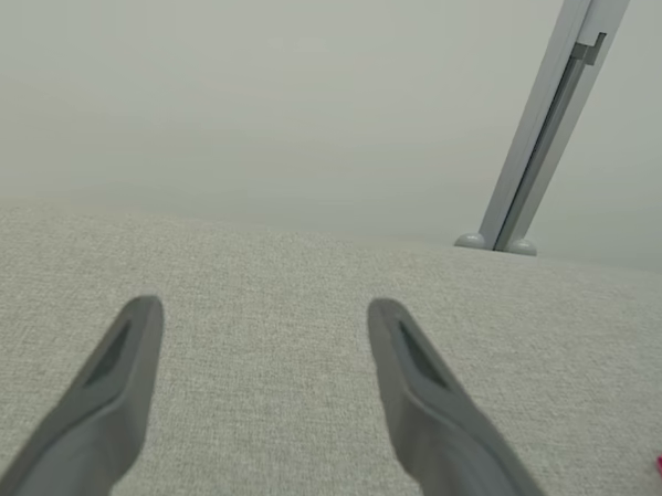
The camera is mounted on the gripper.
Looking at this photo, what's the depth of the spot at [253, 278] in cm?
Approximately 33.4 cm

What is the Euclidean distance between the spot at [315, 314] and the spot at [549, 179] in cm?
Approximately 50.6 cm

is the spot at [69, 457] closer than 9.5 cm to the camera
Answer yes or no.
Yes

